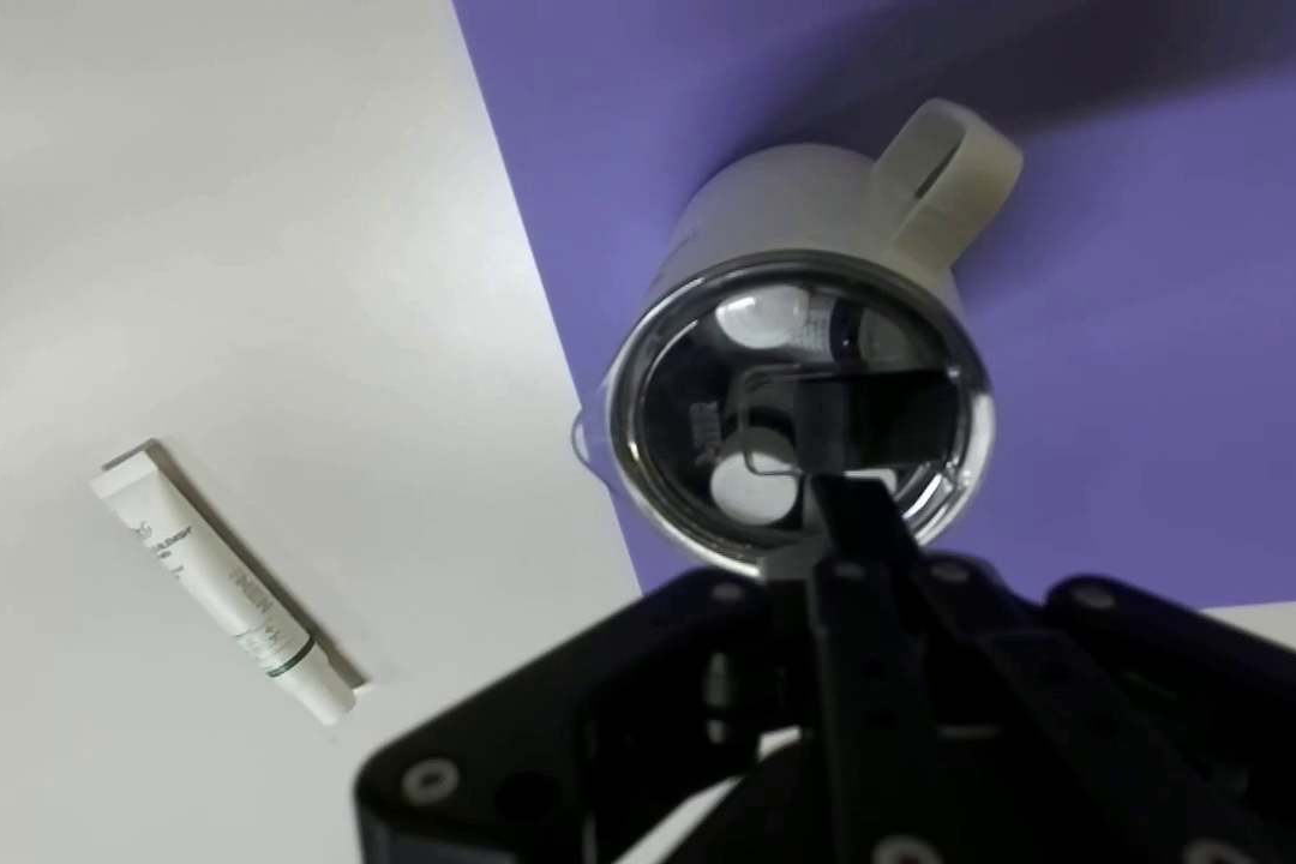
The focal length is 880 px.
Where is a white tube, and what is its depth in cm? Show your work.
Pixel: (221, 577)
Edges: (113, 465), (346, 712)
Size in the image = √((346 − 113)² + (712 − 465)²) = 340 px
Real size ≈ 14.2 cm
Distance = focal length × real size / size in the image = 880 × 14.2 / 340 = 36.8 cm
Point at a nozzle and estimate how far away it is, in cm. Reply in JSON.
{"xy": [850, 421], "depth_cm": 19.7}
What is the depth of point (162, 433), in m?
0.346
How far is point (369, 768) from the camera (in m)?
0.087
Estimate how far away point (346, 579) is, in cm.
37.4
